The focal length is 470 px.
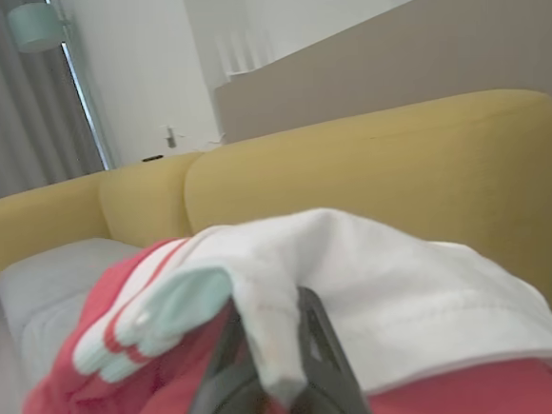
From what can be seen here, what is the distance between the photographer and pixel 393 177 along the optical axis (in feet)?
2.600

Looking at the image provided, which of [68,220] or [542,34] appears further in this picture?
[68,220]

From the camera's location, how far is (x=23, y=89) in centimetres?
317.2

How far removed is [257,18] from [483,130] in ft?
4.617

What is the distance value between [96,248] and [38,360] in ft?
3.496

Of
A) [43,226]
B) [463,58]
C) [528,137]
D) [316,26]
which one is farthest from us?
[43,226]

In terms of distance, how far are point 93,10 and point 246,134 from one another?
146.2 centimetres

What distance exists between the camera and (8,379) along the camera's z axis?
5.750ft

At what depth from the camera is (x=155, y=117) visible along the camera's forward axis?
7.759ft

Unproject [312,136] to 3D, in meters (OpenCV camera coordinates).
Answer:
(0.079, -0.149, 1.024)

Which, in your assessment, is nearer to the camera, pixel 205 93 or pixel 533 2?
pixel 533 2

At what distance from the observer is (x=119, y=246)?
6.506ft

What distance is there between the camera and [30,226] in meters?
2.404

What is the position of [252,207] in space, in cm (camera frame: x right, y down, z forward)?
(-6.0, 0.1, 120.9)

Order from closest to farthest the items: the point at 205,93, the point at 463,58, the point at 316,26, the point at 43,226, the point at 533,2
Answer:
the point at 533,2
the point at 463,58
the point at 316,26
the point at 205,93
the point at 43,226

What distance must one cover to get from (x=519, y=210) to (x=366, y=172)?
0.259 metres

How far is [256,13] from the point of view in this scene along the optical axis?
190.7 centimetres

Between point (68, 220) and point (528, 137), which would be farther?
point (68, 220)

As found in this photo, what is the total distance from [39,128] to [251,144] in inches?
98.69

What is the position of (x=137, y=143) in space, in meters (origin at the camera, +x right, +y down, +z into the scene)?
(-0.787, -0.358, 2.700)

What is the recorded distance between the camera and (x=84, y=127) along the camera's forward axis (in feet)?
11.083

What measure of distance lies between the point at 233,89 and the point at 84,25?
1611mm

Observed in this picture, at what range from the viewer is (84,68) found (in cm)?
310.9
